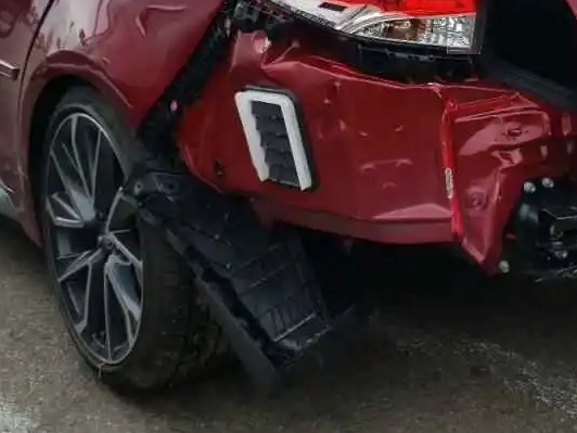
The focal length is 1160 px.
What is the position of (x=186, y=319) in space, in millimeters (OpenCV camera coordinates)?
(-233, 235, 2747)

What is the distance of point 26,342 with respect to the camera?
3.36 meters

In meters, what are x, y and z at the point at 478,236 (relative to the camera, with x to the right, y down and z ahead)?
(0.36, 0.04, 2.21)

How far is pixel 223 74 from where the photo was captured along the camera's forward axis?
238cm

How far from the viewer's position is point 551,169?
2.24 metres

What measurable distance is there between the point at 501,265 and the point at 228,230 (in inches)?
24.7

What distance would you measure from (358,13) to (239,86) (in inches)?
13.4

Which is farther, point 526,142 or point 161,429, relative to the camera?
point 161,429

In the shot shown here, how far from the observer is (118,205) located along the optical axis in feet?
9.17

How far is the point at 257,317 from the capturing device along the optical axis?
8.22 feet

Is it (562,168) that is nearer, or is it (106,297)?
(562,168)

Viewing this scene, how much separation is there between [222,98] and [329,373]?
938mm

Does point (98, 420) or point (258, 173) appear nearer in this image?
point (258, 173)

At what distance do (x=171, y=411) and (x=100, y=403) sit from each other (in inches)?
8.0

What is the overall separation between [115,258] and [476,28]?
3.98ft

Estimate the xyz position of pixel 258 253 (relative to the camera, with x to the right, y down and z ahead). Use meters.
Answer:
(-0.06, 0.08, 2.55)

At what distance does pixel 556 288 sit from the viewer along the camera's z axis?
11.0ft

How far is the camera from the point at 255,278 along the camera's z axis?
2.53 m

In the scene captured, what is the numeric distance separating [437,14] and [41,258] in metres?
2.17

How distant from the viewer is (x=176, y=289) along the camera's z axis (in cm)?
271

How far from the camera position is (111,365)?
2950 millimetres
